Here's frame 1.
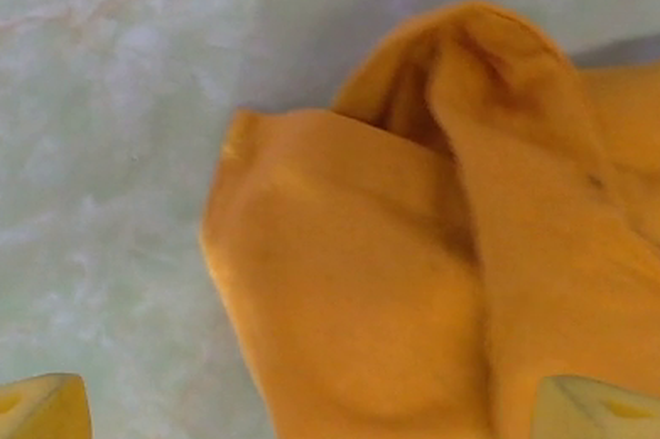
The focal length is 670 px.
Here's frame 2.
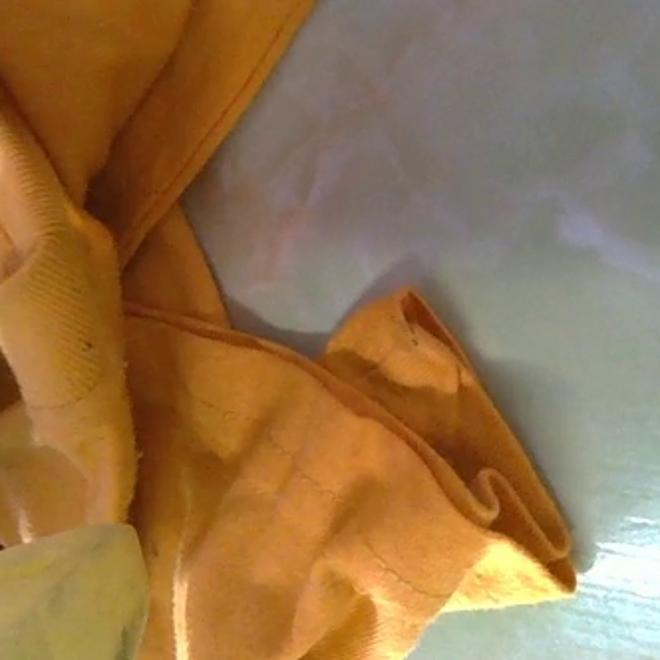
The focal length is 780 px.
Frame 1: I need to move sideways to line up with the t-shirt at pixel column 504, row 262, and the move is 0.053 m right.
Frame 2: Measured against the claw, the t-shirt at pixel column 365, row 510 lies left.
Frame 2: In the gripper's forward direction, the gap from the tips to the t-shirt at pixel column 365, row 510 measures 0.024 m.
